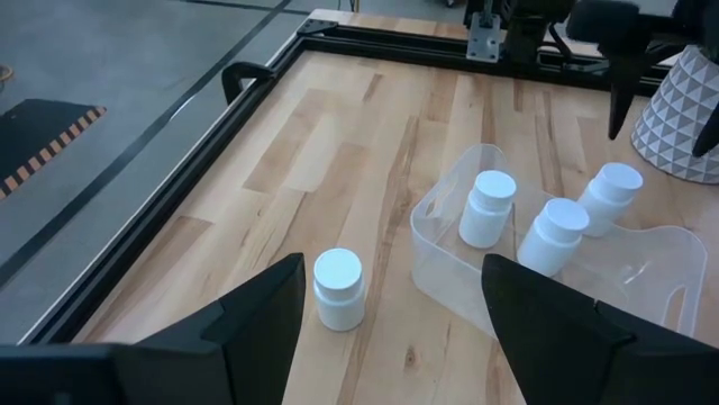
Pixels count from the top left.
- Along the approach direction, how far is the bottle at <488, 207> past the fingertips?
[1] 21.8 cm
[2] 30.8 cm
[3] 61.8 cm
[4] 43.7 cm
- 1
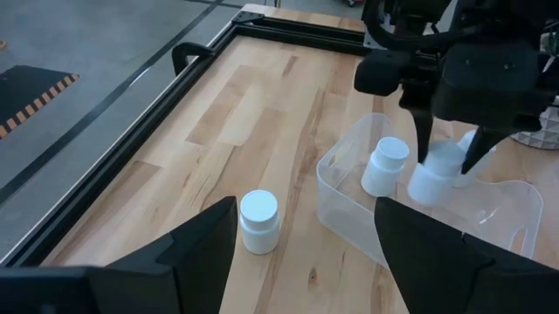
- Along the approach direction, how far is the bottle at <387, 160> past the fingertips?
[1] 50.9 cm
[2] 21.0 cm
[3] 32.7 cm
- 2
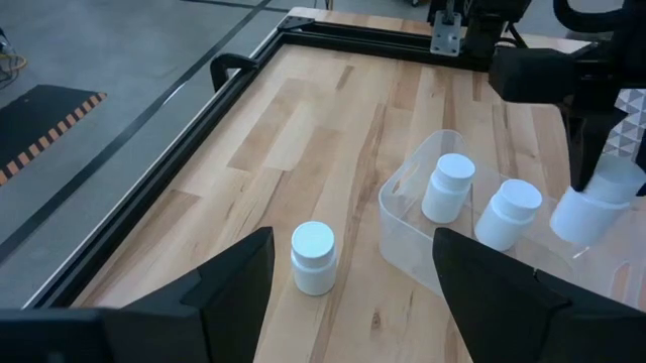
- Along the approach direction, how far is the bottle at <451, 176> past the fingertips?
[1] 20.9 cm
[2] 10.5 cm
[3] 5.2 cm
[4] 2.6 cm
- 1
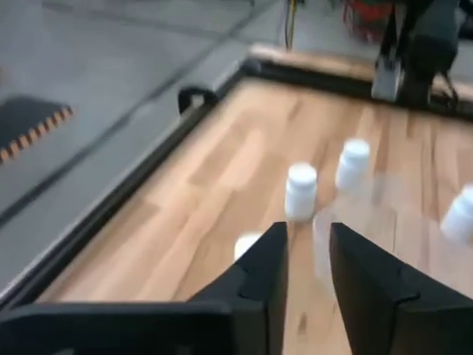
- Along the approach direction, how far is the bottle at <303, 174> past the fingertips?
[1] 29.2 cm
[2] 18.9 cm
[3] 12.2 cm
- 1
